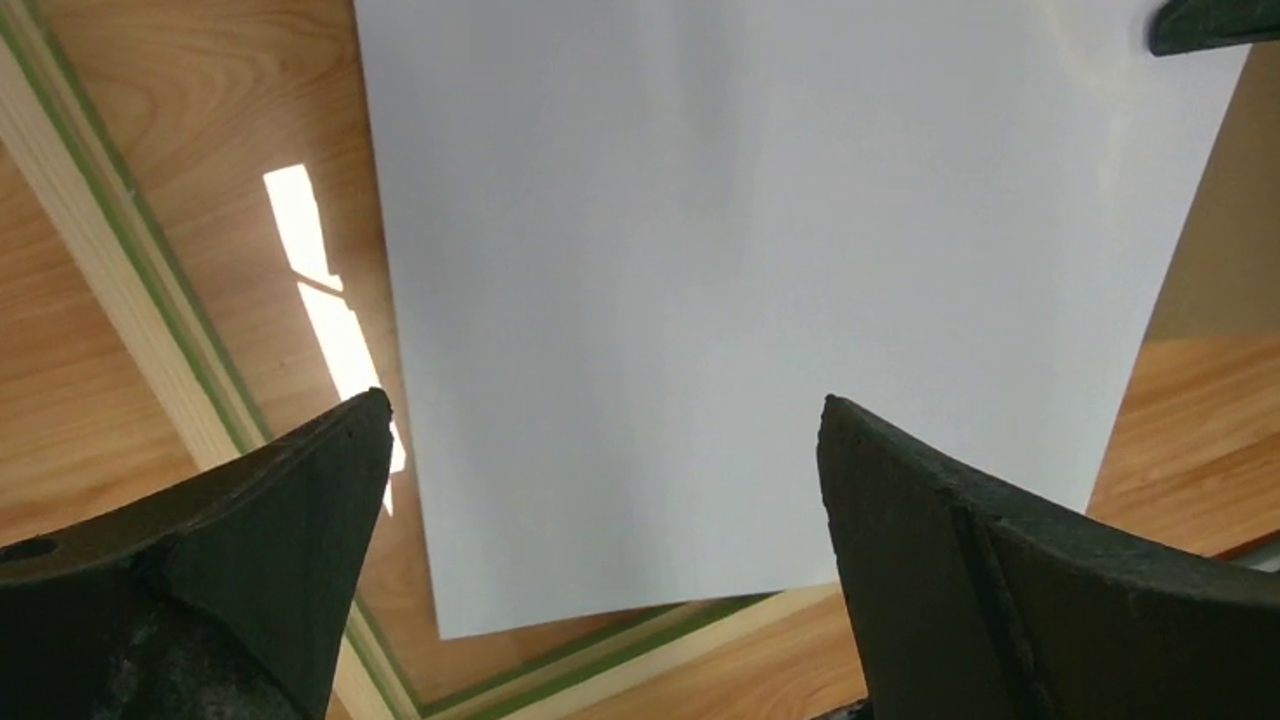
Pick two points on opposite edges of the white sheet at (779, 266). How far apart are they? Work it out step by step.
Real size ≈ 31.6 cm
Opposite edges: (390, 266), (1166, 266)
Apparent size = 1166 − 390 = 776 px
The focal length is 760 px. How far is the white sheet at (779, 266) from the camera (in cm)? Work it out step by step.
Distance from the camera = focal length × real size / apparent size = 760 × 31.6 / 776 = 30.9 cm
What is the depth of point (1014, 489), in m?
0.097
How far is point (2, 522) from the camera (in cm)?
27.6
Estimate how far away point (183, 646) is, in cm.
7.6
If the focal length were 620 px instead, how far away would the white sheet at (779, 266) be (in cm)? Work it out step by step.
Distance from the camera = focal length × real size / apparent size = 620 × 31.6 / 776 = 25.2 cm
